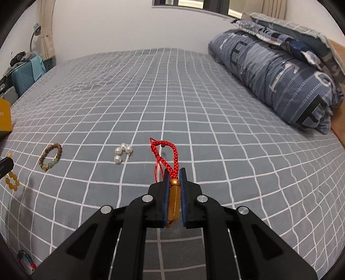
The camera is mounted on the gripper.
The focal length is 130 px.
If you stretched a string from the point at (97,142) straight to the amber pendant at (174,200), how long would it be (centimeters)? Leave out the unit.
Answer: 18.4
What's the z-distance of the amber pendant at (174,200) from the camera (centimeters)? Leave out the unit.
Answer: 9.5
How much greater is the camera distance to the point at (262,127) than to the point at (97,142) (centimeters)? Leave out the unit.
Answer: 8.2
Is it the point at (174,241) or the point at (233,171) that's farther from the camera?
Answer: point at (233,171)
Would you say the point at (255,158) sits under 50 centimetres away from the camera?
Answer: yes
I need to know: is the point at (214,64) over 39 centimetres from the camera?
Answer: yes
